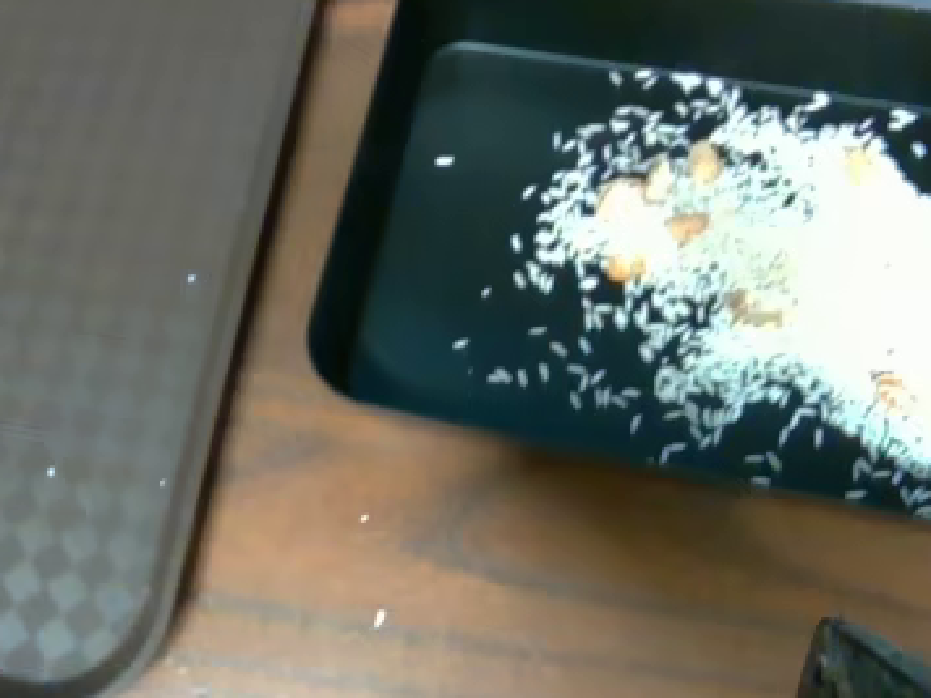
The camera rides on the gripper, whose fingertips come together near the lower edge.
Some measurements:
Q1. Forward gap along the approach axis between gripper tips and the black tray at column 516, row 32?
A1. Around 31 cm.

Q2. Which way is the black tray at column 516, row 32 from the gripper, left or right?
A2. Right.

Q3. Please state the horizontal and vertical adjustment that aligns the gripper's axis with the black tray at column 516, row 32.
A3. 6 cm right, 6 cm up.

